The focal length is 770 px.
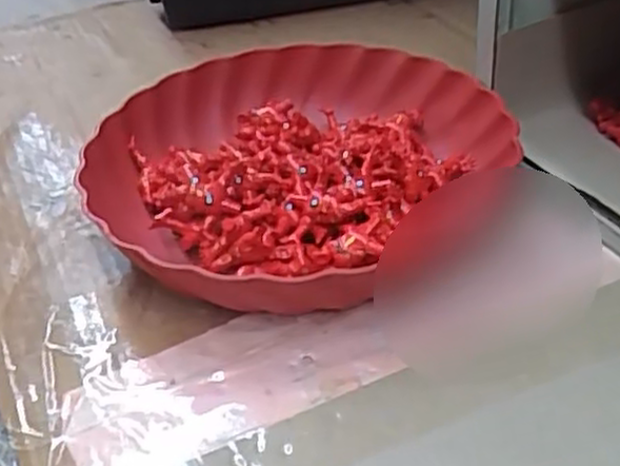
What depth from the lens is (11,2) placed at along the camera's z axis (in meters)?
0.90

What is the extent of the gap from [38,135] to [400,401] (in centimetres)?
36.0

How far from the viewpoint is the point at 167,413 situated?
0.35 metres

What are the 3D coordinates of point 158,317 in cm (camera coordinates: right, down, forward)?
(-8.0, 4.5, 41.0)

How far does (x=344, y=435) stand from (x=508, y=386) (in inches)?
3.14

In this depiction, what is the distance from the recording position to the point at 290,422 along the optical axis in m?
0.34

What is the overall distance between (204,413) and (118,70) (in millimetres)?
410

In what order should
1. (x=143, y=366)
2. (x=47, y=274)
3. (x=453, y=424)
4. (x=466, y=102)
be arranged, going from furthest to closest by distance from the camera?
(x=466, y=102), (x=47, y=274), (x=143, y=366), (x=453, y=424)

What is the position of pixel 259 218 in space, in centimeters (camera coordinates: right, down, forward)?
(-2.7, -0.8, 42.0)

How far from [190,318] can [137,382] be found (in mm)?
47

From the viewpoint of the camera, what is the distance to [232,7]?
0.80 metres

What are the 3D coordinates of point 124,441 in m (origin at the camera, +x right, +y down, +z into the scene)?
(-0.081, 0.091, 0.343)

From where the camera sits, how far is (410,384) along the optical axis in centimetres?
35.5

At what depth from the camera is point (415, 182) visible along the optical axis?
1.464ft

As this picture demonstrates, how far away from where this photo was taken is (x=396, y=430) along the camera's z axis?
33.6 cm

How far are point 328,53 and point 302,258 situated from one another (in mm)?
206

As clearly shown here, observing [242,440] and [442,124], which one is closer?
[242,440]

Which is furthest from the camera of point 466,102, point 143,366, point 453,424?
point 466,102

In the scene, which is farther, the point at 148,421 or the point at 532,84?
the point at 532,84

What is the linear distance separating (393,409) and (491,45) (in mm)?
236

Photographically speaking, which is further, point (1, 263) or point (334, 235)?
point (1, 263)

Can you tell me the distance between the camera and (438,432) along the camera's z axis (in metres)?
0.33

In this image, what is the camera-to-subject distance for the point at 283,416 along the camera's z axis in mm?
347
